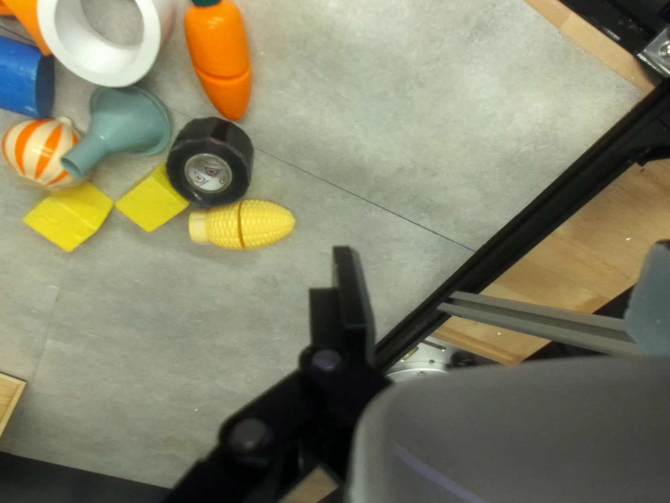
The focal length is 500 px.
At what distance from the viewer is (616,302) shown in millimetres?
452

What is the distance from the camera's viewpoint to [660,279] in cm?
14.3

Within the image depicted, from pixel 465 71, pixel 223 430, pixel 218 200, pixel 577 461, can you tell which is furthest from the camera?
pixel 218 200

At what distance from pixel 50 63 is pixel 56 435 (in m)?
0.530

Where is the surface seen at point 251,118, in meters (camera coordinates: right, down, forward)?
(-0.057, -0.090, 0.337)

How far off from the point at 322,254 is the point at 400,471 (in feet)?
1.169

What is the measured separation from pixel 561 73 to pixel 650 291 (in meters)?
0.215

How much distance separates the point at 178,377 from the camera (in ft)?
1.808

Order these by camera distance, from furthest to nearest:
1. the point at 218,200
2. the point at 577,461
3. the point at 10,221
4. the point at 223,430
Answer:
the point at 10,221 > the point at 218,200 > the point at 223,430 > the point at 577,461

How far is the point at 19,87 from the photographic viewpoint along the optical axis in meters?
0.288

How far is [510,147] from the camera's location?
0.354 metres

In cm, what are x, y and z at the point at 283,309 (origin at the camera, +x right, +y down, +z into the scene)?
(-4.9, 5.5, 47.3)

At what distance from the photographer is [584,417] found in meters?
0.074

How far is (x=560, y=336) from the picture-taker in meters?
0.309

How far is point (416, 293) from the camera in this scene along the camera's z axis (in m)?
0.458

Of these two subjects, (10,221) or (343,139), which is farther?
(10,221)

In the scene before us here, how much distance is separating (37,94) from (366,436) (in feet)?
1.020

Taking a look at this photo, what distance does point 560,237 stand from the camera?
40.5 centimetres

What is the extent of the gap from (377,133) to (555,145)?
12.4 centimetres

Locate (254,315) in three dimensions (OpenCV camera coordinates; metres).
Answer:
(-0.077, 0.061, 0.478)

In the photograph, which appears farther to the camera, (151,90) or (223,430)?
(151,90)

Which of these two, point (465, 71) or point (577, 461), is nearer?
point (577, 461)

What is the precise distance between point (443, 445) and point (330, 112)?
291 millimetres
